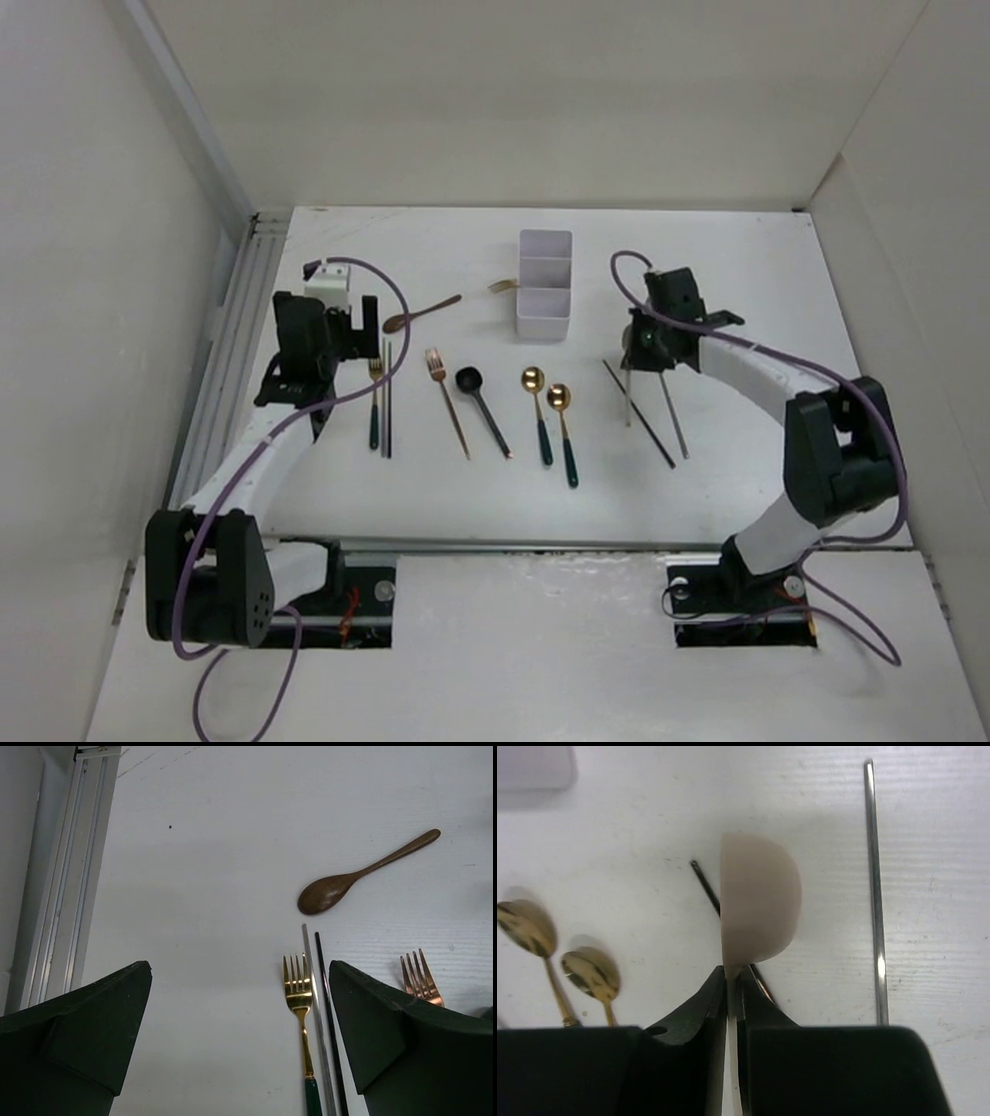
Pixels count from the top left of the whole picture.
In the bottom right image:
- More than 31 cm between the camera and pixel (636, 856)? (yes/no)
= no
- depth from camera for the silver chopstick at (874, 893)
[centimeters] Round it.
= 15
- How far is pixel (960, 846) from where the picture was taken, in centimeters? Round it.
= 14
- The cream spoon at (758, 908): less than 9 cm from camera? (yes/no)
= no
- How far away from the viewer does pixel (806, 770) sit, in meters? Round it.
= 0.14
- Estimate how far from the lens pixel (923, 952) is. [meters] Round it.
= 0.16
